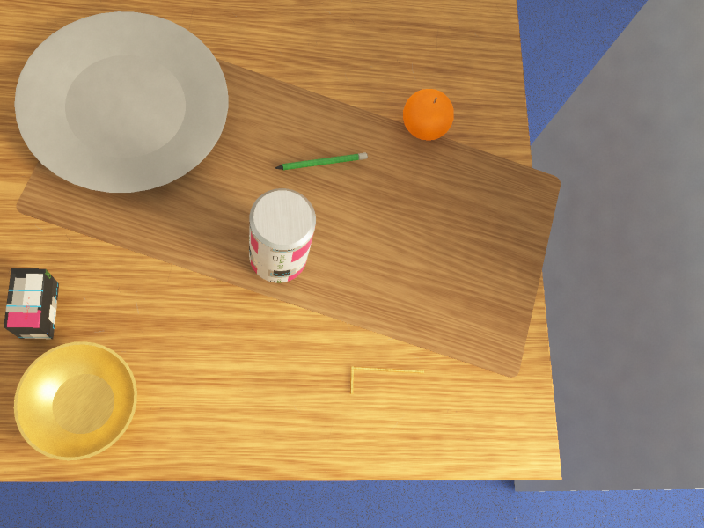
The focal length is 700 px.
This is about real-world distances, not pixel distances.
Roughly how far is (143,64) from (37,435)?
44.7 centimetres

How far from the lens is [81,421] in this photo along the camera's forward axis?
0.72m

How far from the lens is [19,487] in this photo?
141.5cm

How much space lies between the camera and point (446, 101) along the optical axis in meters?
0.84

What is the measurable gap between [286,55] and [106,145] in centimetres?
25.1

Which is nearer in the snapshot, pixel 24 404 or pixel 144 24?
pixel 24 404

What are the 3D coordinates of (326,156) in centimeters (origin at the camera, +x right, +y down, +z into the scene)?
(-3.2, -13.2, 85.9)

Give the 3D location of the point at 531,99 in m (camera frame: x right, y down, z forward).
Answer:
(0.480, -0.438, 1.876)

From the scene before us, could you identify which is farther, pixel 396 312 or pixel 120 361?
pixel 396 312

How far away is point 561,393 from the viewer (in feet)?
4.39

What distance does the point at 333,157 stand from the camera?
2.799ft

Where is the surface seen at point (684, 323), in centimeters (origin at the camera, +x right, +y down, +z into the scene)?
(45.5, 8.1, 96.3)

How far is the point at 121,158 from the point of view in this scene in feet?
2.68

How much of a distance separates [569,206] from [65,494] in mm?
1149

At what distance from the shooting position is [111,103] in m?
0.84

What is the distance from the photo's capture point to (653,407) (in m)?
1.03

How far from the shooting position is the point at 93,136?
821 millimetres

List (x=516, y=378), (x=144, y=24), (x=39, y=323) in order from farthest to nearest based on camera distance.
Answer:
1. (x=144, y=24)
2. (x=516, y=378)
3. (x=39, y=323)

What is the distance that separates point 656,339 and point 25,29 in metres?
0.95

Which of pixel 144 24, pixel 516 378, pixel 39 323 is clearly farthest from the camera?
pixel 144 24

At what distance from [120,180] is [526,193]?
0.49 metres

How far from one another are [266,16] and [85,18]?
8.67 inches
